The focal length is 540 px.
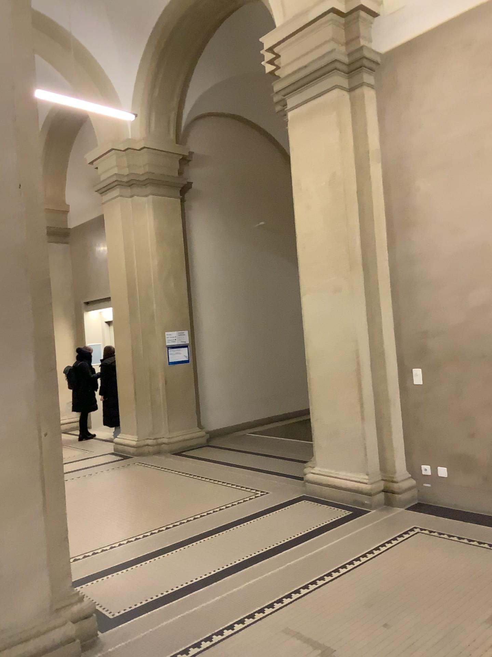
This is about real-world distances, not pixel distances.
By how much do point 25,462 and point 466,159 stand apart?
4100 mm

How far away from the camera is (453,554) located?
381 cm

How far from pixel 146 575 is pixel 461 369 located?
3.03m

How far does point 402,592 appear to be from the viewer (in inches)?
131

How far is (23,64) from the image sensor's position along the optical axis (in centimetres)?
310

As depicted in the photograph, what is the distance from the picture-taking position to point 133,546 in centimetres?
438

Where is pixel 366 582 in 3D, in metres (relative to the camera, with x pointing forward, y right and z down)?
(3.48, 0.78, 1.67)

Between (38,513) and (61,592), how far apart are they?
1.59 feet

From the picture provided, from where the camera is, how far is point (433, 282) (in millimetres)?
4871

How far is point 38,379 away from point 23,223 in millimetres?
851

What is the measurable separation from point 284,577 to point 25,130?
321 centimetres

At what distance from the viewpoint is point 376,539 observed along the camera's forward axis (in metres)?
4.16

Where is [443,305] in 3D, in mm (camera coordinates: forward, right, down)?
(4809, 1752, -140)

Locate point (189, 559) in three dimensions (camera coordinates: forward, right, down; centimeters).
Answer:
(405, -41, 177)

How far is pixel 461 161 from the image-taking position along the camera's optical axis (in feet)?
15.3

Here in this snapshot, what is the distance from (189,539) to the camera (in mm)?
4465

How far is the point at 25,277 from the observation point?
2.94 m
